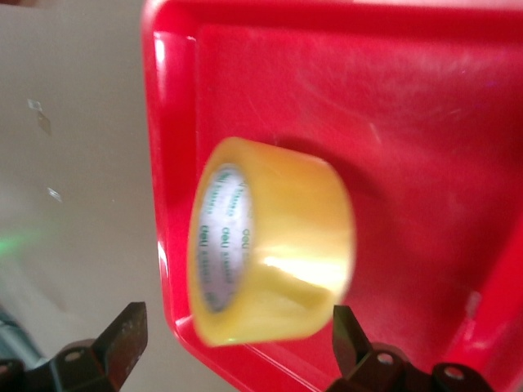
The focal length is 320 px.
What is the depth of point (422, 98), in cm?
16.0
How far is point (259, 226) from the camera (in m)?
0.145
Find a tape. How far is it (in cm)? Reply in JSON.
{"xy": [271, 249], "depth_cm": 14.6}
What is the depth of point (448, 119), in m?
0.157
